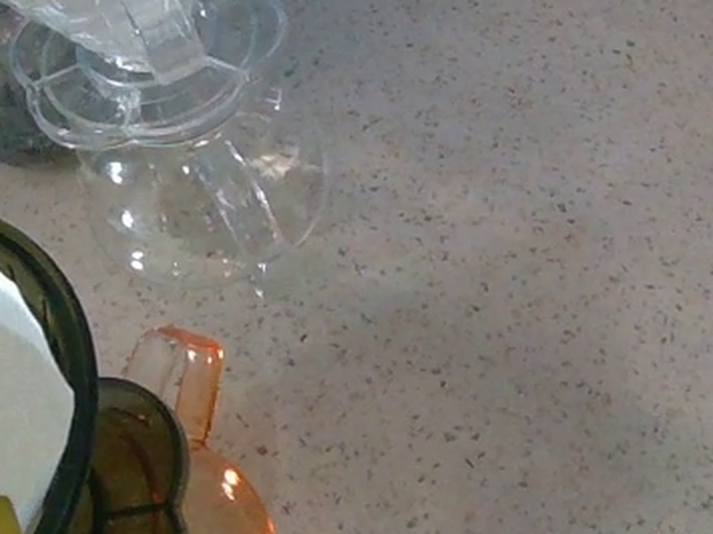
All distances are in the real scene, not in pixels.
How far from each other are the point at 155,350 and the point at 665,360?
0.193m

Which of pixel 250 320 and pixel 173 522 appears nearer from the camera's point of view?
pixel 173 522

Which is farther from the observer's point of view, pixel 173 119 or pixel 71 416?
pixel 173 119

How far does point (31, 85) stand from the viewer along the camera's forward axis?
270 mm

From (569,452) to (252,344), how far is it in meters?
0.132

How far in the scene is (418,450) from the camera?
0.295m

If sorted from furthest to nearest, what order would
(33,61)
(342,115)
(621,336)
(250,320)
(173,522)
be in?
(342,115) > (250,320) > (621,336) > (33,61) > (173,522)

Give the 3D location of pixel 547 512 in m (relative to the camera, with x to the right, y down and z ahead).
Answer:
(0.068, 0.087, 0.279)

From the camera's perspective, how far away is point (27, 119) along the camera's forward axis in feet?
1.145

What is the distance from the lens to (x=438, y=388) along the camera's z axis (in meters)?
0.306

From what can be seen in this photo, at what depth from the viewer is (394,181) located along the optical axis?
1.171 ft

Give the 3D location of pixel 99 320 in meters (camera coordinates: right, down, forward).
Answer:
(-0.108, 0.022, 0.339)

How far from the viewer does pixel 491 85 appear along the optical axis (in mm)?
378

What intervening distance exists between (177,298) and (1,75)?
0.391ft

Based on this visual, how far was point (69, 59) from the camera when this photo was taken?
0.905 ft

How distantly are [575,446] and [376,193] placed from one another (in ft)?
0.457

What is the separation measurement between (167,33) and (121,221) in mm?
139

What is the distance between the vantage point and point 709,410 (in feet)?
0.948

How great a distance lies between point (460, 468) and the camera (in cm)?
29.0

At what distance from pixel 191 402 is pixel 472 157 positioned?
16.8 cm

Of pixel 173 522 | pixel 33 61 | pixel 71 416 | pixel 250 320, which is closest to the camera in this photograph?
pixel 71 416

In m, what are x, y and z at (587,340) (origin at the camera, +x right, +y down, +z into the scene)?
(0.092, 0.029, 0.309)

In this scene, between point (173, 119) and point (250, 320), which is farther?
point (250, 320)
